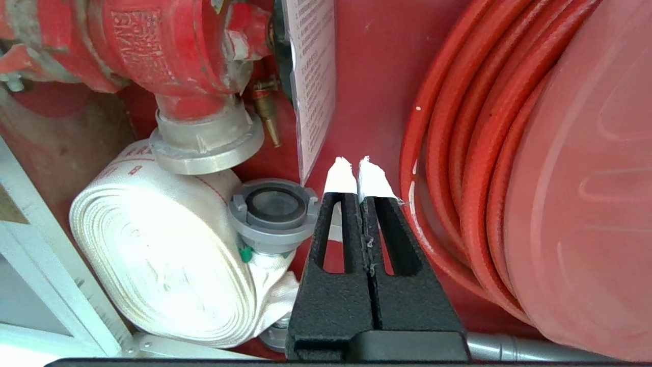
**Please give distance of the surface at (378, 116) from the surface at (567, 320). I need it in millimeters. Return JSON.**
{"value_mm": 248}

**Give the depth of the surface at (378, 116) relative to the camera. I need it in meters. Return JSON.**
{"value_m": 0.345}

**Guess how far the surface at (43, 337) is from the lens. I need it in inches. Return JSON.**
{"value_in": 18.2}

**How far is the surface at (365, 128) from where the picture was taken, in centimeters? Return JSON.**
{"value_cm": 35.5}

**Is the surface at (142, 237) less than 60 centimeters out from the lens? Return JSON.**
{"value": true}

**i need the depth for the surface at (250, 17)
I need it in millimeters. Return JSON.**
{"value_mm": 235}

